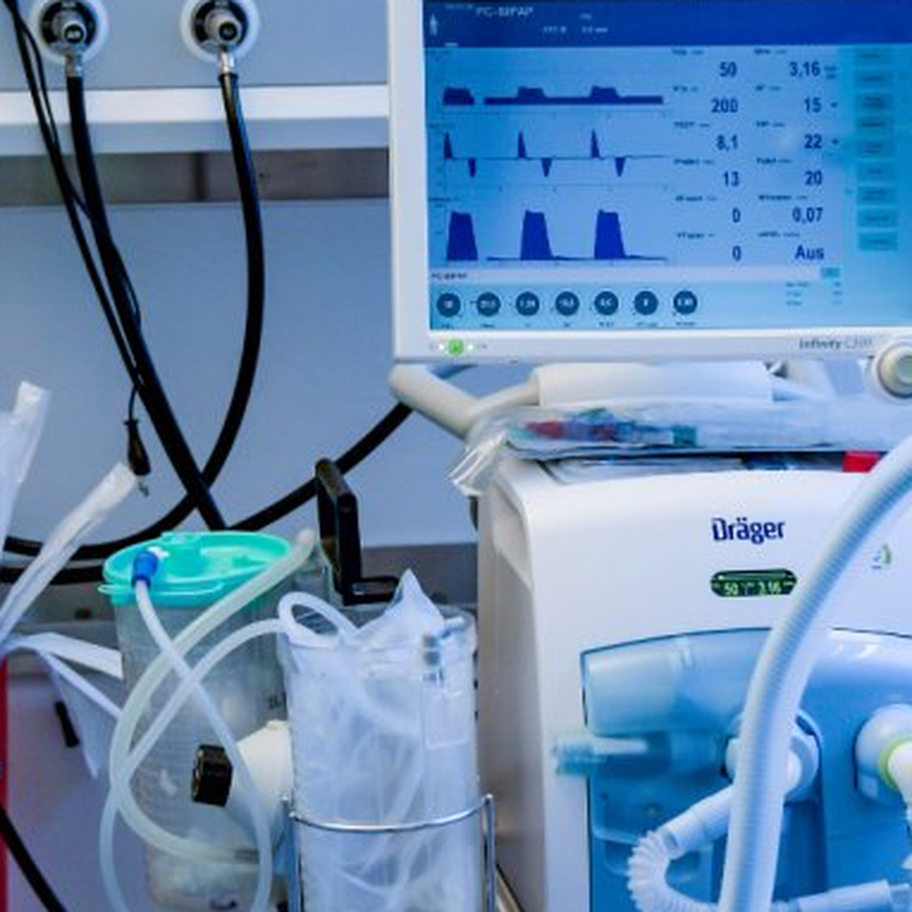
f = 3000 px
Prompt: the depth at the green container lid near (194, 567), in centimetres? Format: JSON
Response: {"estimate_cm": 207.8}

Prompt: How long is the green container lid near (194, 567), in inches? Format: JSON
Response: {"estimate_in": 5.2}

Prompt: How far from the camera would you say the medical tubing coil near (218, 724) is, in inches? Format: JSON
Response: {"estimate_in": 77.3}

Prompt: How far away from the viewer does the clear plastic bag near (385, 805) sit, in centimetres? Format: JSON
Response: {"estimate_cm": 192.1}

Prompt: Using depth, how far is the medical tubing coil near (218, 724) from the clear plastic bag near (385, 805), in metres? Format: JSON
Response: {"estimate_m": 0.126}

